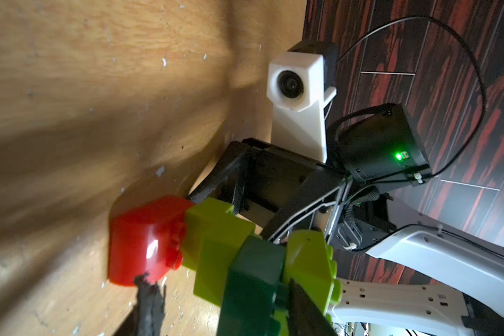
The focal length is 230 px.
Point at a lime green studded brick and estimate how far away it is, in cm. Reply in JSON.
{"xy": [217, 233], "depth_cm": 11.7}
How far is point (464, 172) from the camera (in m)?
0.551
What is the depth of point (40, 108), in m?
0.075
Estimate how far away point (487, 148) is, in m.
0.522
